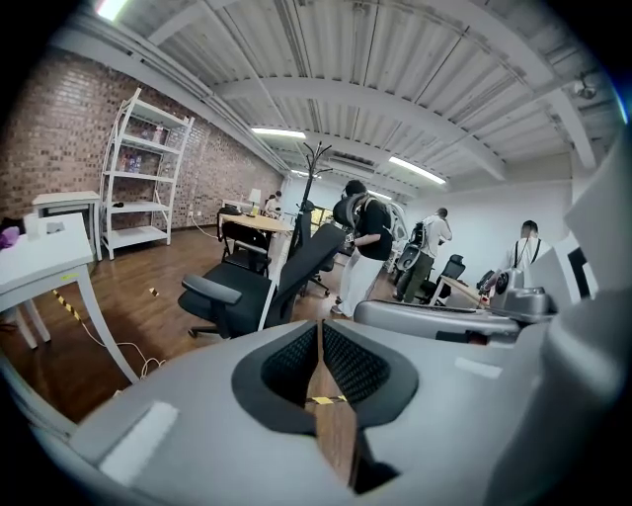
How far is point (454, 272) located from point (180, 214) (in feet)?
17.86

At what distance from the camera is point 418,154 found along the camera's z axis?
2.67 metres

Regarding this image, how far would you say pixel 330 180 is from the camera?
5.06m

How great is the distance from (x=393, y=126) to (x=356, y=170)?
2014 mm

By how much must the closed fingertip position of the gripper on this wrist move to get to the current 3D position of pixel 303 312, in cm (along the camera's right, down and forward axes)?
(-16.1, 63.6, 143.9)

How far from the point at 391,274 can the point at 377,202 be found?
350.6cm

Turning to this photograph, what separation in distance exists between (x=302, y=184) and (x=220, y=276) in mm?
5054

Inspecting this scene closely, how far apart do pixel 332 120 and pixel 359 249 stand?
291.5cm

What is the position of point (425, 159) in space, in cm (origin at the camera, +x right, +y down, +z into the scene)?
(252.1, -212.2, 272.7)

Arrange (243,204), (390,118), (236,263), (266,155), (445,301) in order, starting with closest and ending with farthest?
1. (236,263)
2. (390,118)
3. (445,301)
4. (243,204)
5. (266,155)

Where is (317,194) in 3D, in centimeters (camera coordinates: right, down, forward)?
(-0.6, -204.9, 526.9)

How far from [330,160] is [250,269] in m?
4.23

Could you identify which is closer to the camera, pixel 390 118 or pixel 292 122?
pixel 390 118

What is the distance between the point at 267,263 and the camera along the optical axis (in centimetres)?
141.2

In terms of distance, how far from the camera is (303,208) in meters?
1.54

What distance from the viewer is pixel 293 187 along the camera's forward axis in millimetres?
5230

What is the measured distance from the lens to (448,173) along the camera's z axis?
2.74 metres

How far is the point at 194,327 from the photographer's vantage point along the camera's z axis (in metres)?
0.79

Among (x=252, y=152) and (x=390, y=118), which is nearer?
(x=390, y=118)

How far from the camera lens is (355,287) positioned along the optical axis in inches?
61.03

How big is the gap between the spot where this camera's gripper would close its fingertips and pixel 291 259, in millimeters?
903

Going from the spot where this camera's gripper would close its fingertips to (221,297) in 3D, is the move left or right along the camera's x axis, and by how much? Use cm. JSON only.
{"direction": "left", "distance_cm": 36.1}

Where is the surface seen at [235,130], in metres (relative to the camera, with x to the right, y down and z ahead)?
(-2.016, -2.925, 2.800)

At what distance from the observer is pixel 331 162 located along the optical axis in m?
4.12

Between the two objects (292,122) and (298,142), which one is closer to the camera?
(292,122)

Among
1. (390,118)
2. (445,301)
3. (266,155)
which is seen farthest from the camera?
(266,155)

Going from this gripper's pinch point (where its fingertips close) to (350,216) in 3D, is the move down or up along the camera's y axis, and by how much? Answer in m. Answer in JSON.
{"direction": "up", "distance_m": 0.189}
